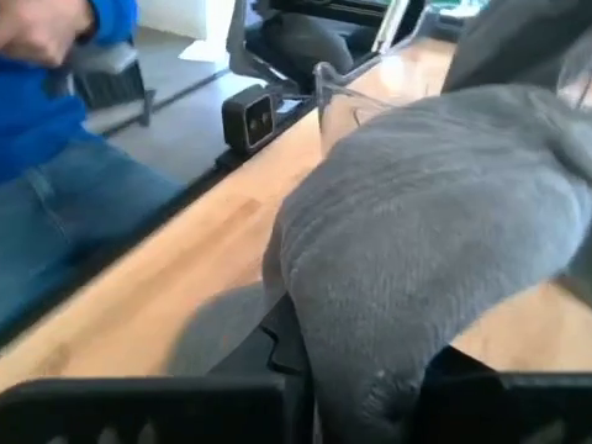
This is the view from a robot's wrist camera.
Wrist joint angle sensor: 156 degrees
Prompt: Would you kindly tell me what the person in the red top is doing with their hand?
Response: The person's top is actually blue rather than red, and their hand is held in front of their body.

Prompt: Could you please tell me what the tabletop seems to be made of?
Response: Light-coloured wood

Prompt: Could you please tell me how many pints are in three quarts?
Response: Six pints

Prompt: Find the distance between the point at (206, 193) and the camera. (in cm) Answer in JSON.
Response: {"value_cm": 35.0}

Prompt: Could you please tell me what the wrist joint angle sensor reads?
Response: 156 degrees

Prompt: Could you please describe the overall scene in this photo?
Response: A piece of soft grey fabric is held up close to the camera, above a light wooden work surface. A person in blue clothing is at the left, and a small dark boxy device sits near the edge of the surface. The background looks like an indoor workspace with chairs and a grey floor.

